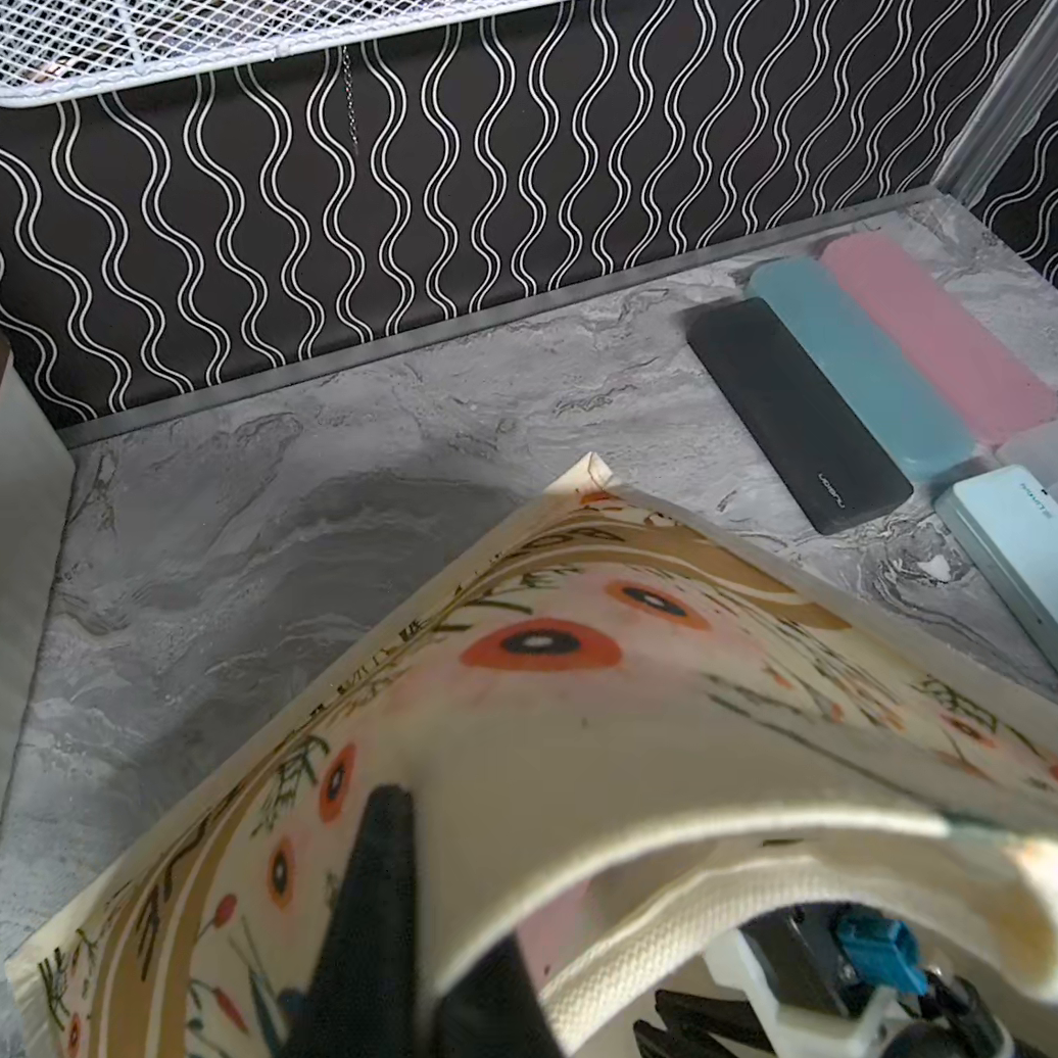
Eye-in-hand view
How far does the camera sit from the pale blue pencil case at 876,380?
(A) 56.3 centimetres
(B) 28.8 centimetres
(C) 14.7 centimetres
A

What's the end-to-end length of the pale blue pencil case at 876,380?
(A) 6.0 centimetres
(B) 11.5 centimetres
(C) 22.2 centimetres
C

